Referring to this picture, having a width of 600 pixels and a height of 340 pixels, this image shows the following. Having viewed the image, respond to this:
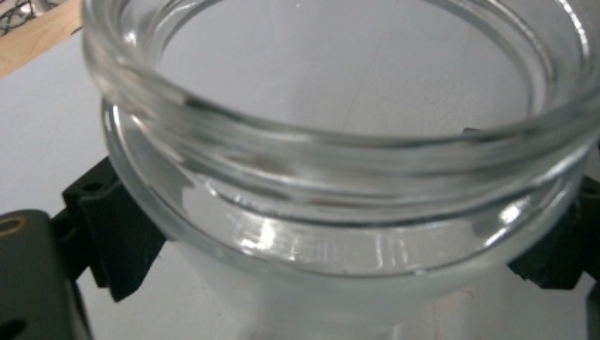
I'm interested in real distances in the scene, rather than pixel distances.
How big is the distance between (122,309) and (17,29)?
366mm

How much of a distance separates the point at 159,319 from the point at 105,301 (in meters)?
0.034

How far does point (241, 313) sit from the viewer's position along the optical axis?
0.536 ft

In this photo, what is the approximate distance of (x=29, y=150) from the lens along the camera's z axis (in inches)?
9.08

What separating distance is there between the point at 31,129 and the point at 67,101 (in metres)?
0.036

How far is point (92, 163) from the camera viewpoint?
0.738 ft

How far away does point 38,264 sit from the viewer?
0.057 m

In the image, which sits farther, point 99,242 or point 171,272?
point 171,272

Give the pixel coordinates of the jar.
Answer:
(338, 163)

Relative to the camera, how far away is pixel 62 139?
238mm

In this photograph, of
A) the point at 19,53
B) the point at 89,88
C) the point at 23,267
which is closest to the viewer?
the point at 23,267

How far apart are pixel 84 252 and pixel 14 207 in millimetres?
193

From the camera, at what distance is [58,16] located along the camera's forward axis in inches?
14.12

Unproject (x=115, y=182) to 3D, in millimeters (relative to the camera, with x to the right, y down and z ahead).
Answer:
(-46, 3, 75)

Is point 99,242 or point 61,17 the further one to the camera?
point 61,17

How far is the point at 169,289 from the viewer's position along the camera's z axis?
0.175 metres

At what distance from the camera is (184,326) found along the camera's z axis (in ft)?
0.540

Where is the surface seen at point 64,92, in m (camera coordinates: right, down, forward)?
(-0.207, -0.068, 0.268)
